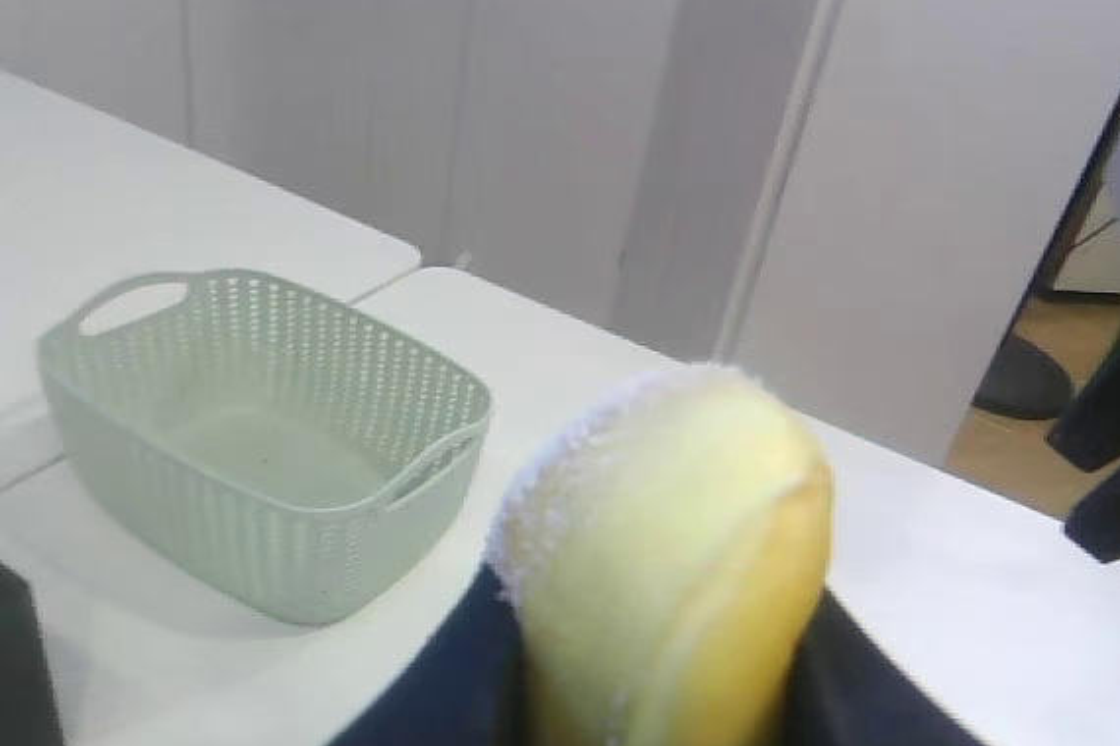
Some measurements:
What's the minimum gripper opening that fits around the basket in centimetres? No need to be exact. 22
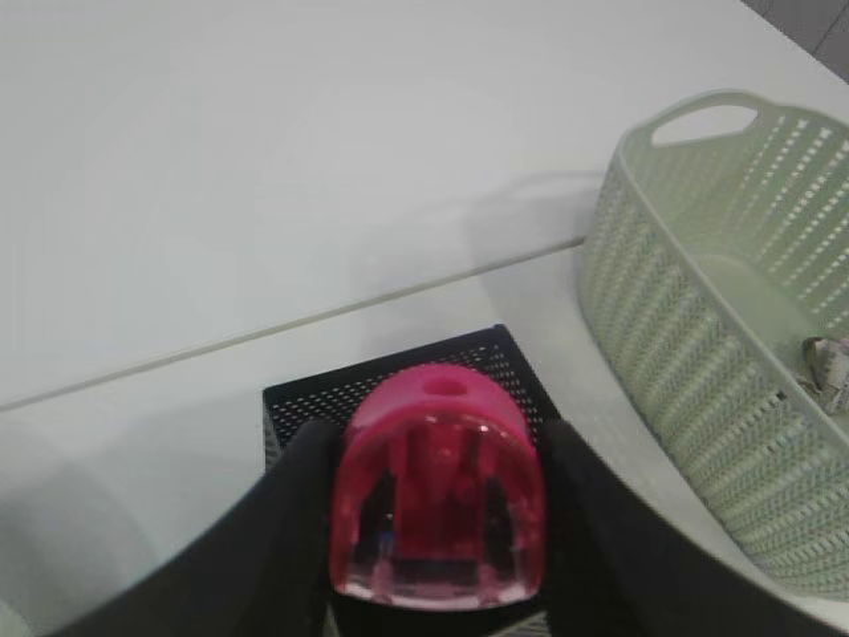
What's the minimum gripper opening that fits around the pink pencil sharpener in centimetres? No need to be exact. 3
